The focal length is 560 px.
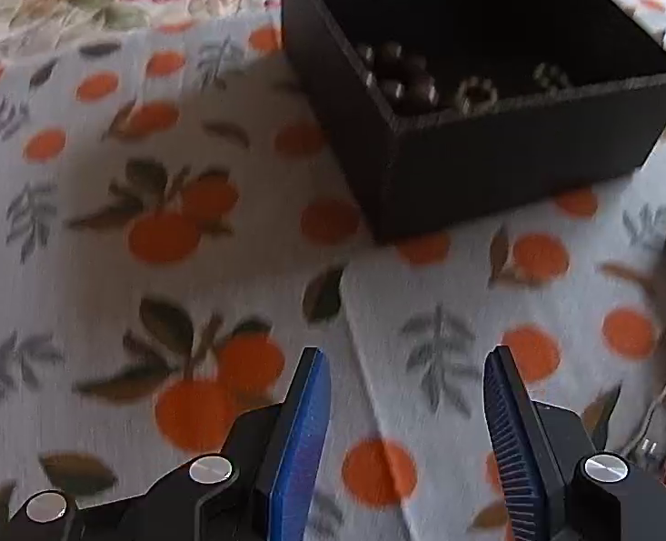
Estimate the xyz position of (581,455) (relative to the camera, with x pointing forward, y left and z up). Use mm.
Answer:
(81, -39, -31)

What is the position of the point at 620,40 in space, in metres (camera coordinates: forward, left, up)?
(0.197, -0.119, 0.096)

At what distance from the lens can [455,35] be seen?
255mm

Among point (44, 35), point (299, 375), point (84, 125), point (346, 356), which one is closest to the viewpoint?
point (299, 375)

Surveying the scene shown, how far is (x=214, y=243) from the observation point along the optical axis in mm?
193

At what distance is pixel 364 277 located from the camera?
0.612 ft

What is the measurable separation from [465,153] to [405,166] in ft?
0.07

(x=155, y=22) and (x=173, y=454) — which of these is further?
(x=155, y=22)

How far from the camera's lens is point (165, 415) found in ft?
0.52

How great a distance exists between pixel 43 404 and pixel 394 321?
11.8 cm

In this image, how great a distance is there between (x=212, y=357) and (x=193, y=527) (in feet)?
0.34

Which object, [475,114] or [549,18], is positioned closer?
[475,114]

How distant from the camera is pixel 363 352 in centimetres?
17.2

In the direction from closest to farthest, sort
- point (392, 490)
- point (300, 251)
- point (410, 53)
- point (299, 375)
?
1. point (299, 375)
2. point (392, 490)
3. point (300, 251)
4. point (410, 53)

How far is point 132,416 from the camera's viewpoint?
0.16 meters

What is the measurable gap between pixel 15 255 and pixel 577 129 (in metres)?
0.21

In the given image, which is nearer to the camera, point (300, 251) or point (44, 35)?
point (300, 251)

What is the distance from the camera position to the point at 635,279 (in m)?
0.19

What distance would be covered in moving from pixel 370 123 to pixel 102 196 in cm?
11.1

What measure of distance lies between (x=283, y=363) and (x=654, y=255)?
0.15m

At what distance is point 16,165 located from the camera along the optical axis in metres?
0.21

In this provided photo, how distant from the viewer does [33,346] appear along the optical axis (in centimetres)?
17.0

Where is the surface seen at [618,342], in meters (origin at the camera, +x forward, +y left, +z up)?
(0.173, -0.096, -0.026)
